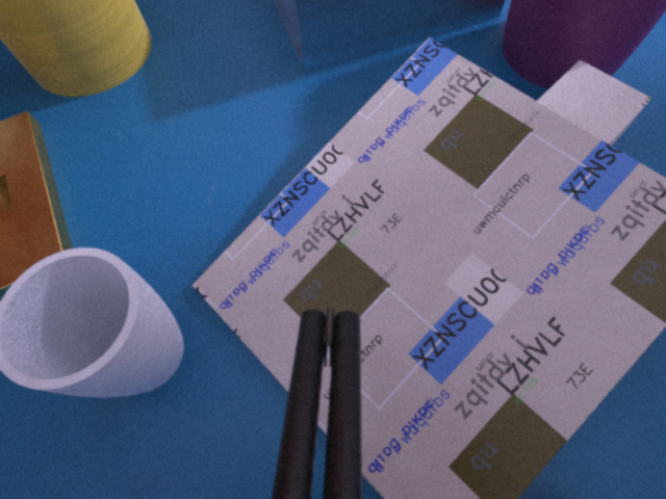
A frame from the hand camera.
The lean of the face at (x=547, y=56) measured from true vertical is 5 deg.
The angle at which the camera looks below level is 64 deg.
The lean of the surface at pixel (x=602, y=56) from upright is 4 deg.
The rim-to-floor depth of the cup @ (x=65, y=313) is 59 mm.
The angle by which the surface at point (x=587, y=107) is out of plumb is 90 deg.
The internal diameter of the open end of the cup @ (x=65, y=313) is 44 mm.
